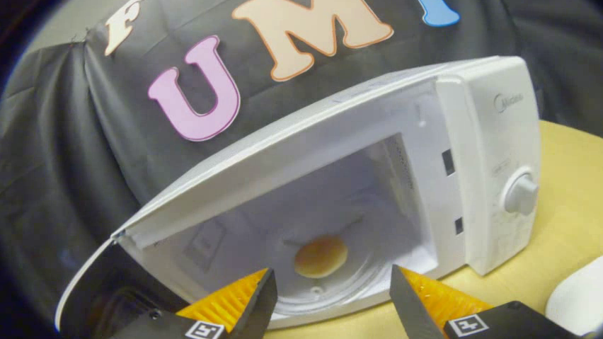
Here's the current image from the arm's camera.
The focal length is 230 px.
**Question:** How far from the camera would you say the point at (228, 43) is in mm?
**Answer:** 499 mm

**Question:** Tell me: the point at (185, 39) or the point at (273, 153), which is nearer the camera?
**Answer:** The point at (273, 153)

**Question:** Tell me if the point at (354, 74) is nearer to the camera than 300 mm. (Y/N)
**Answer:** N

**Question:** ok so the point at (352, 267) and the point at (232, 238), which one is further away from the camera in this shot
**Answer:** The point at (232, 238)

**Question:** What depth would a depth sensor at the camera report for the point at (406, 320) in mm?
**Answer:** 85 mm

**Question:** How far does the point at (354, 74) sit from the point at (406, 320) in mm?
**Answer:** 577 mm

